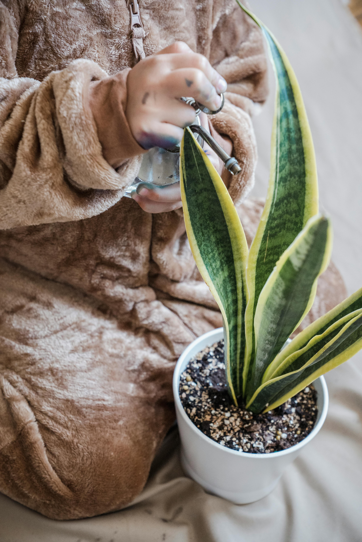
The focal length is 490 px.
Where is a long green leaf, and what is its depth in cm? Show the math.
Location: (216, 247)
Edge pixels: (188, 128), (236, 404)
Size in pixels = √((236 − 188)² + (404 − 128)²) = 280 px
Real size ≈ 21.8 cm
Depth = focal length × real size ÷ size in pixels = 490 × 21.8 ÷ 280 = 38.1 cm
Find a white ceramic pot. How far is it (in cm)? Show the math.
Location: (227, 460)
Edge pixels: (175, 368), (269, 491)
Size in pixels = √((269 − 175)² + (491 − 368)²) = 155 px
Real size ≈ 14.4 cm
Depth = focal length × real size ÷ size in pixels = 490 × 14.4 ÷ 155 = 45.5 cm
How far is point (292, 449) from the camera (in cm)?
41.2
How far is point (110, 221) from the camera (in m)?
0.485
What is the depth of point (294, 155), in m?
0.347
